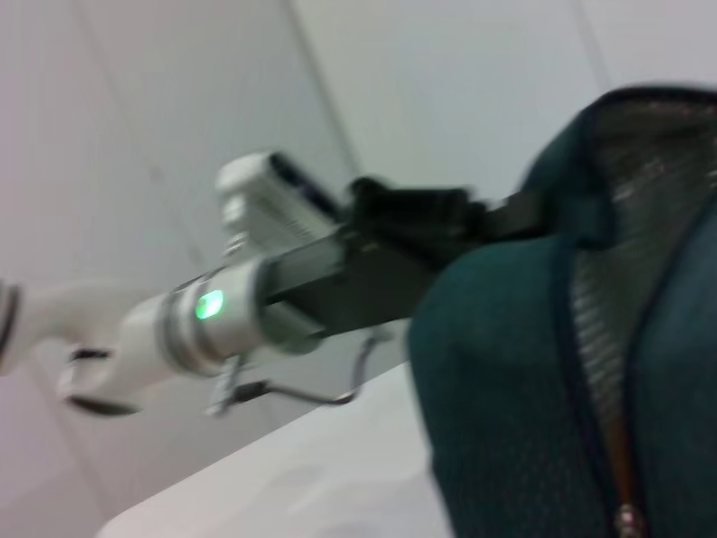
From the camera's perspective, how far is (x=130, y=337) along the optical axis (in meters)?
0.407

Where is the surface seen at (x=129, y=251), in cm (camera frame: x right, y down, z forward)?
(-44.2, -3.7, 127.6)

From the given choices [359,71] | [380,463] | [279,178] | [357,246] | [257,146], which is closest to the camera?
[357,246]

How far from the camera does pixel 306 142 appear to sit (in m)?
1.298

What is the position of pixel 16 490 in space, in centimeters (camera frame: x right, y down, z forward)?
(-66.0, 41.3, 129.1)

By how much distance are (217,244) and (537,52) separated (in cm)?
84.2

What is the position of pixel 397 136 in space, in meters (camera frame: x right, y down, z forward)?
(0.044, -0.193, 0.967)

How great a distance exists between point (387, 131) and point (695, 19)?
58.7 cm

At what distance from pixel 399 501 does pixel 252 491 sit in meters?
0.169

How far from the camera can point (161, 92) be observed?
49.06 inches

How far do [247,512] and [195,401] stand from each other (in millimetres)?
839

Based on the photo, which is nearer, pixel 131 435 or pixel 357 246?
pixel 357 246

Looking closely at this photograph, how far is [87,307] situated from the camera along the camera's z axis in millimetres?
427

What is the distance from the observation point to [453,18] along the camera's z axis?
0.696 metres

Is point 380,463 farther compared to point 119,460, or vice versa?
point 119,460

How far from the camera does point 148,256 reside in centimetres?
128.4

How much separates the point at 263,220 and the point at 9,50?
1038 mm

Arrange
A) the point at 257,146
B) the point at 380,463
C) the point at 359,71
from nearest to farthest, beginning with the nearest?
the point at 380,463 → the point at 359,71 → the point at 257,146

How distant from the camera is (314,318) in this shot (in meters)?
0.337

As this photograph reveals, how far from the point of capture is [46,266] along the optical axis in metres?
1.246

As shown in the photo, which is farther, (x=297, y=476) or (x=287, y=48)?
(x=287, y=48)

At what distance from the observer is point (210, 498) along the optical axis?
23.77 inches

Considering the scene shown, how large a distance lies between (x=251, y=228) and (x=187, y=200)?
0.941 metres
